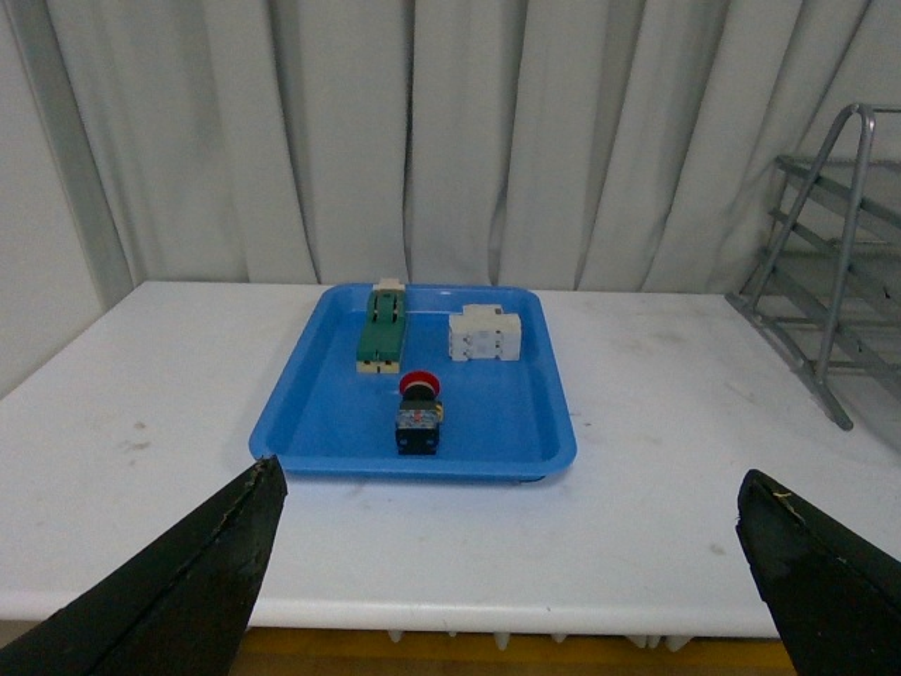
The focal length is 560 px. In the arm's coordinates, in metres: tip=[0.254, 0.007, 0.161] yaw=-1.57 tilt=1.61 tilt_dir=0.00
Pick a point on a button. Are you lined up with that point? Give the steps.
Button: at (418, 413)
Spot straight below the gripper: below the picture
Gap right in the picture ≈ -0.030 m
Gap up in the picture ≈ 0.315 m
Picture right, in the arm's axes = (cos(yaw), sin(yaw)) = (cos(-1.57), sin(-1.57)) = (0.001, -1.000)
Picture up, in the arm's axes = (-sin(yaw), cos(yaw)) = (1.000, 0.001)
Move = gap right * picture right + gap up * picture up = -0.030 * (0.001, -1.000) + 0.315 * (1.000, 0.001) = (0.315, 0.030) m
Target = tip + move = (0.254, 0.007) + (0.315, 0.030) = (0.569, 0.037) m
Distance to move = sqrt(0.315^2 + 0.030^2) = 0.316 m
Lined up (within 0.02 m)? 0.316 >= 0.02, so no
